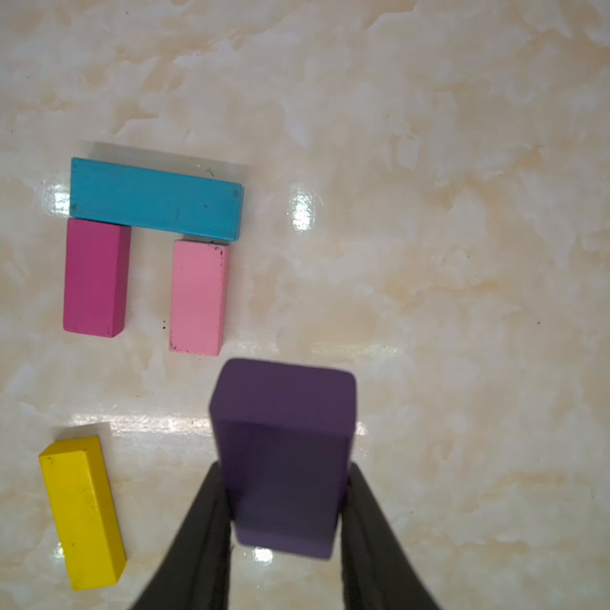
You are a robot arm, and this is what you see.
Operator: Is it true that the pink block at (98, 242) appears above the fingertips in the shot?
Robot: yes
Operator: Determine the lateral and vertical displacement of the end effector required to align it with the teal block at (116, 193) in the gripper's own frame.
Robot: left: 9.7 centimeters, up: 5.1 centimeters
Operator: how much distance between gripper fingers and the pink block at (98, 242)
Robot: 16.0 centimeters
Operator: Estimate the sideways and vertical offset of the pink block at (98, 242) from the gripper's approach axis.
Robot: left: 10.8 centimeters, up: 2.9 centimeters
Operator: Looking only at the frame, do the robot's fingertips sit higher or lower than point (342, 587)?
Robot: higher
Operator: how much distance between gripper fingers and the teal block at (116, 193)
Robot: 16.4 centimeters
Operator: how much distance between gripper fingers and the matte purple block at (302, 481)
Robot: 2.7 centimeters
